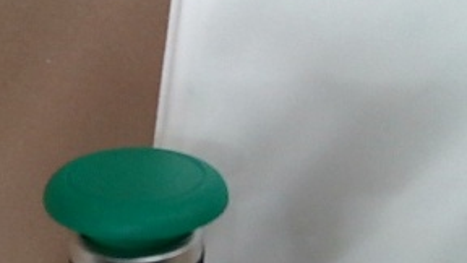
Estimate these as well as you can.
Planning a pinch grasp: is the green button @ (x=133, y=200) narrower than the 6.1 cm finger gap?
Yes
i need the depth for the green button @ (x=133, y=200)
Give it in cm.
12.6 cm
